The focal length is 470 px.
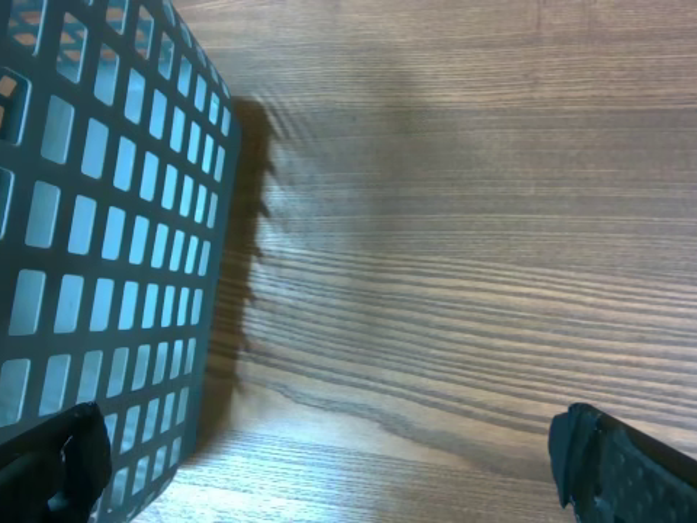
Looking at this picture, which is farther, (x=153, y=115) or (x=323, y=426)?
(x=323, y=426)

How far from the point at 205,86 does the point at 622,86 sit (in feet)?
0.99

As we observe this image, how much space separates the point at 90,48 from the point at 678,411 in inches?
15.86

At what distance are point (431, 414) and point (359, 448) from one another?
6.2cm

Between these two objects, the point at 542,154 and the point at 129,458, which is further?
the point at 542,154

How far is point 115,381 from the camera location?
0.822 feet

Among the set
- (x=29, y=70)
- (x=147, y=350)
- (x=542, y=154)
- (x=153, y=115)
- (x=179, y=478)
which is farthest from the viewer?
(x=179, y=478)

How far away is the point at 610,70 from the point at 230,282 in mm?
341

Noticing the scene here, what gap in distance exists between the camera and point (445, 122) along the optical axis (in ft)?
1.24

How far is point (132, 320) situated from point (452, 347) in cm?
22.2

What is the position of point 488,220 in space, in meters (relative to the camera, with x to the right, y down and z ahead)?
(0.106, -0.031, 0.360)

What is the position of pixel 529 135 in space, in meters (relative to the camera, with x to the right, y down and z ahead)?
(0.137, -0.095, 0.361)

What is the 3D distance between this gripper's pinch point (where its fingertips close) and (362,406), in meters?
0.28

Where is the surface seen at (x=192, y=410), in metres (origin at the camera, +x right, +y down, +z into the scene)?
(-0.125, 0.119, 0.371)

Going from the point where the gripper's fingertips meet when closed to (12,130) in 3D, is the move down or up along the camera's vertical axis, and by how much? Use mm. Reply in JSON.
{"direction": "up", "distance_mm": 83}

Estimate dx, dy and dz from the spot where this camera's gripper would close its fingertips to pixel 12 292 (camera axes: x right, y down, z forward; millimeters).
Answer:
(-125, -22, 80)

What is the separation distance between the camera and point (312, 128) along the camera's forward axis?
403 millimetres

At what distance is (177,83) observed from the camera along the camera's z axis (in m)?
0.29

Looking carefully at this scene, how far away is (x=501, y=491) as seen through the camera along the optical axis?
1.098 feet

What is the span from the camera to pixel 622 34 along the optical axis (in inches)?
13.98

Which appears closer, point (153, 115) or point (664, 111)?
point (153, 115)

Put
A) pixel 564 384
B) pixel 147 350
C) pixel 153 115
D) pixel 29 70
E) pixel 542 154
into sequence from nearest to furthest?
pixel 29 70, pixel 153 115, pixel 147 350, pixel 564 384, pixel 542 154

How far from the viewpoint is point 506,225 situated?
1.170 feet

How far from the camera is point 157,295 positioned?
28.7 centimetres

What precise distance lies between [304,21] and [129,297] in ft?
0.97

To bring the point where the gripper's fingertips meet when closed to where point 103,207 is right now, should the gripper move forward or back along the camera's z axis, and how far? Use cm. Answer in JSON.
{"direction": "forward", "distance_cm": 13.2}

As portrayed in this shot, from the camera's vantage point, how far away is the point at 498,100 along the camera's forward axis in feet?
1.21
